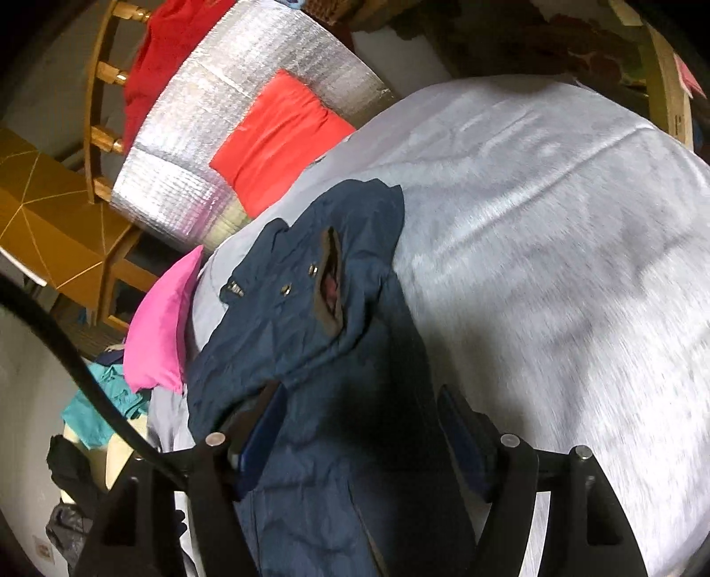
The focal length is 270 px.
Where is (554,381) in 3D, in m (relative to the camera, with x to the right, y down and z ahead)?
(0.111, 0.040, 0.123)

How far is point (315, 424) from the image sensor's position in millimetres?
211

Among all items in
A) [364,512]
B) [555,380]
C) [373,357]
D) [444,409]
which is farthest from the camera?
[373,357]

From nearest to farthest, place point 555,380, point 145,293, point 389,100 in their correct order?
point 555,380, point 389,100, point 145,293

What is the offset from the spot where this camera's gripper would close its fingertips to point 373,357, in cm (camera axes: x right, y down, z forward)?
(1.0, -0.2, 7.6)

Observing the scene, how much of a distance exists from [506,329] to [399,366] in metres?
0.078

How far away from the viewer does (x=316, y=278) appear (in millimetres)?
235

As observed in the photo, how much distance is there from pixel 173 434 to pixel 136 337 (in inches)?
12.01

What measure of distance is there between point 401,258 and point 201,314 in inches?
23.13

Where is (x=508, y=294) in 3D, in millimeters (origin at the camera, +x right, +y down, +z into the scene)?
(105, -12, 171)

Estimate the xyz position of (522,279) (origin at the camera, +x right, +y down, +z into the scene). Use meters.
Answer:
(0.115, -0.022, 0.166)

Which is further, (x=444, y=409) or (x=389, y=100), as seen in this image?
(x=389, y=100)

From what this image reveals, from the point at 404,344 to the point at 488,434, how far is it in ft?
0.394

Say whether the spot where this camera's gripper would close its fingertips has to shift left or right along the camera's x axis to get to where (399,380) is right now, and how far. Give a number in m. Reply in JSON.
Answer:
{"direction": "right", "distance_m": 0.026}

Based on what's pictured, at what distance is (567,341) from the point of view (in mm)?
126

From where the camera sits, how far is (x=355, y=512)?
0.499ft

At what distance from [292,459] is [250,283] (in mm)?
295

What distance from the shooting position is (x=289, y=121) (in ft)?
1.978

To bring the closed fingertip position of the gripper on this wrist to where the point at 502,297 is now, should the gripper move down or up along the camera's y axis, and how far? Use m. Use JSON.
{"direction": "up", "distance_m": 0.047}

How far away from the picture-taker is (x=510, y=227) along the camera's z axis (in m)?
0.187

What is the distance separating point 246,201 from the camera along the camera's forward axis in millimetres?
727

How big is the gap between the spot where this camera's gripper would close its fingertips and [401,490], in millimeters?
78

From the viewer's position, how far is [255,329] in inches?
11.03

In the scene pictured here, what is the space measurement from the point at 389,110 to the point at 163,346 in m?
0.769

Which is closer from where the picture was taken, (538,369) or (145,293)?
(538,369)

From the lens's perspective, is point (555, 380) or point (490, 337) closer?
point (555, 380)

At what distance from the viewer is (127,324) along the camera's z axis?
92.3 cm
